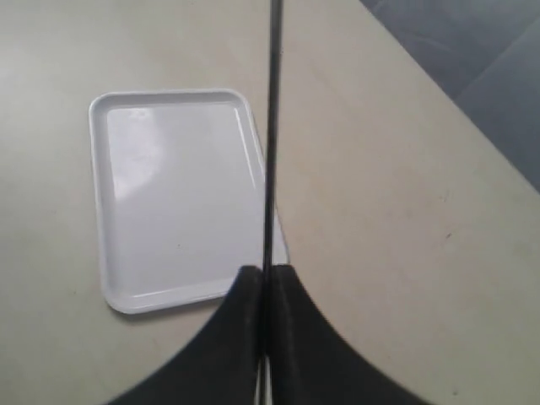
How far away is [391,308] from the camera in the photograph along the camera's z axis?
486mm

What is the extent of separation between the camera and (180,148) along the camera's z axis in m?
0.512

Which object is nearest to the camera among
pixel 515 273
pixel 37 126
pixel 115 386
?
pixel 115 386

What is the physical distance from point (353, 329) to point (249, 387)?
433 millimetres

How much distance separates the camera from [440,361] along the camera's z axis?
0.472m

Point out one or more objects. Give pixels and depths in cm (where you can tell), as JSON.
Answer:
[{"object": "thin metal skewer", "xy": [270, 126]}, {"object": "tray", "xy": [173, 194], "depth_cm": 48.3}]

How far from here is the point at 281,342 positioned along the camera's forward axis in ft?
0.269

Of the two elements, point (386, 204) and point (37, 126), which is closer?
point (37, 126)

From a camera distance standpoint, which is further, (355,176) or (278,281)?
(355,176)

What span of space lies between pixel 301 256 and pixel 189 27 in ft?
1.201

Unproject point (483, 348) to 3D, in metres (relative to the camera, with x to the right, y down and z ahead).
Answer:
(0.250, 0.191, 0.490)

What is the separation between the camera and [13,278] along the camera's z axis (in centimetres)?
40.6

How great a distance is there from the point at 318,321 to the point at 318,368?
0.018 metres

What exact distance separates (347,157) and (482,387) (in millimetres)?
311

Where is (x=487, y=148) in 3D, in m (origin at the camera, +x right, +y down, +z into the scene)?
(0.332, -0.056, 0.637)

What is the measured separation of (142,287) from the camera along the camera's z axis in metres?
0.430

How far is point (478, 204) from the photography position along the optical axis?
1.916 feet

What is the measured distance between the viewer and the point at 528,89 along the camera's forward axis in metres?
0.691
